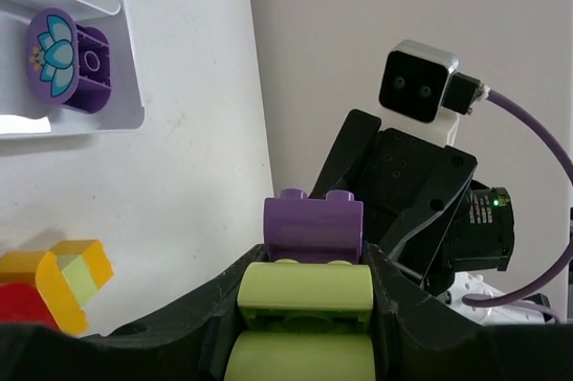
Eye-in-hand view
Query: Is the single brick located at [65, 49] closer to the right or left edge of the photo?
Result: Left.
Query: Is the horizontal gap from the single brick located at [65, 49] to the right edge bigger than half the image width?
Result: Yes.
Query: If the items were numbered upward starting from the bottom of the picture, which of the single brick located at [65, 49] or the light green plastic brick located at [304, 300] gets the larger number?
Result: The single brick.
